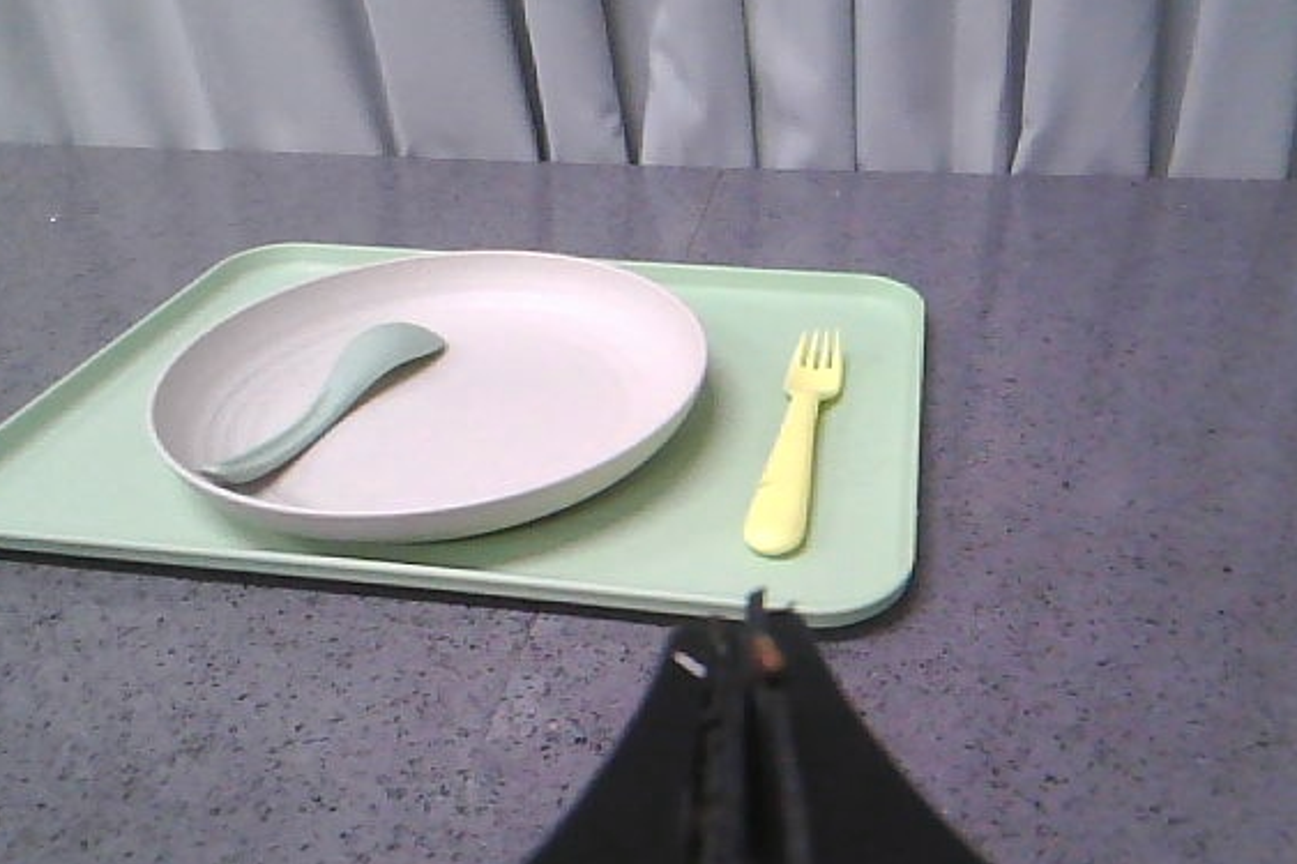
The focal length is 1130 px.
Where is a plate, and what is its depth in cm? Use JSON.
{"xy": [570, 372], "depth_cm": 52.6}
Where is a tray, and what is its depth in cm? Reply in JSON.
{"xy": [84, 487], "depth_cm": 45.6}
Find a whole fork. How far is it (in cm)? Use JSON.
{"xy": [814, 372], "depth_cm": 51.7}
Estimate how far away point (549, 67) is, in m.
0.772
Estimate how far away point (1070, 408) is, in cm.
49.6
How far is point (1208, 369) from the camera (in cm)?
52.4
